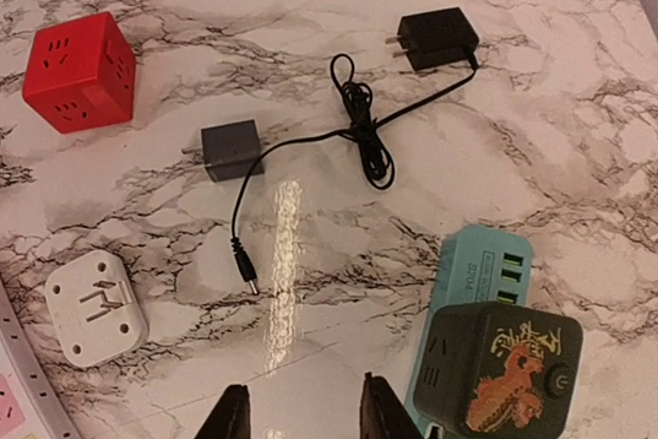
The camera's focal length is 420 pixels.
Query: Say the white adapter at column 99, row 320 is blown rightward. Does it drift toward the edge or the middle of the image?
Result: The middle.
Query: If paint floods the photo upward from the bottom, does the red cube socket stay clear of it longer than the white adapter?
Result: Yes.
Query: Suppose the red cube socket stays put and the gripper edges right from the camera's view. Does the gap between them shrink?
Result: No.
